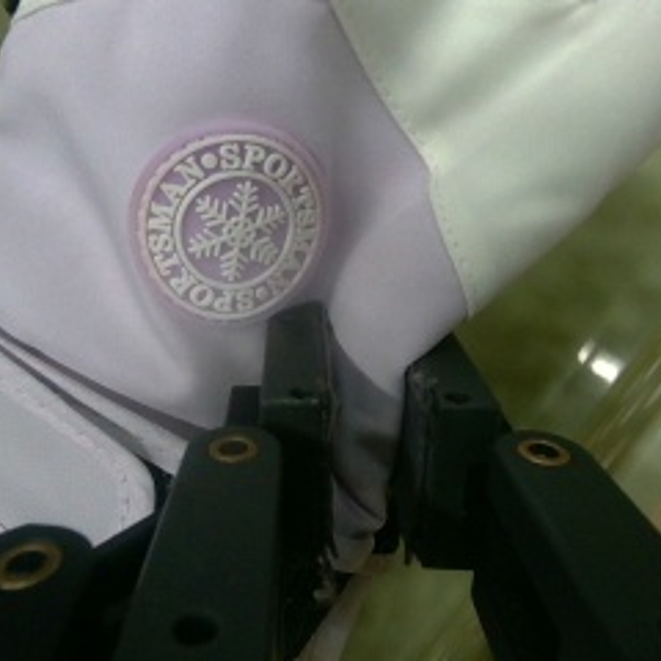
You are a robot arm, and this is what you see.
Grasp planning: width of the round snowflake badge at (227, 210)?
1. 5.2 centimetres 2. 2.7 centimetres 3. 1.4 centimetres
2. 2.7 centimetres
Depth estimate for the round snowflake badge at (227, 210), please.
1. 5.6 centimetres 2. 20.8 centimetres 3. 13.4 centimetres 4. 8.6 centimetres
4. 8.6 centimetres
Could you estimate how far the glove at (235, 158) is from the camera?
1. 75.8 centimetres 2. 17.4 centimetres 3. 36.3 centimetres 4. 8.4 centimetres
4. 8.4 centimetres
